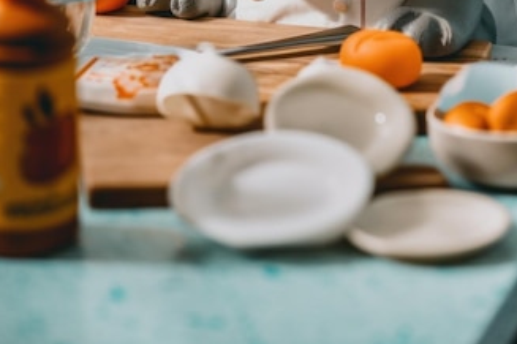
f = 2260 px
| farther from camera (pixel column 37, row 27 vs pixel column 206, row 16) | Pixel column 206, row 16. |
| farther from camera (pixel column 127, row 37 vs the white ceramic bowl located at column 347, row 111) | Pixel column 127, row 37. |
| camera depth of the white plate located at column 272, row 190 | 4.9 feet. |
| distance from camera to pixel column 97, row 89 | 5.5 feet. |
